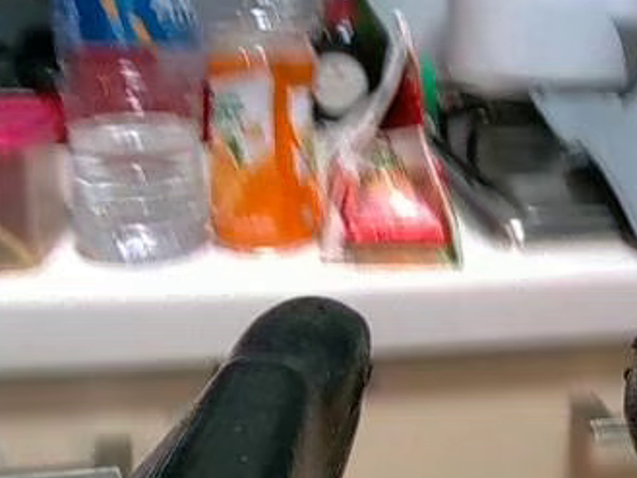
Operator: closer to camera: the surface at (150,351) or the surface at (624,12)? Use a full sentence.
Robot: Comparing how far the surface at (150,351) and the surface at (624,12) are from the camera, the nearer is the surface at (150,351).
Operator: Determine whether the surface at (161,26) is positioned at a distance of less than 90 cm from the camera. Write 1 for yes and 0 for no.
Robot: 1
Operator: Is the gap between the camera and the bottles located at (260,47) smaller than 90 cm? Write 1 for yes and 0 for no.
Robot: 1
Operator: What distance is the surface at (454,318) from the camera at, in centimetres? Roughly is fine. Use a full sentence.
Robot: Relative to the camera, the surface at (454,318) sits at a depth of 38 cm.
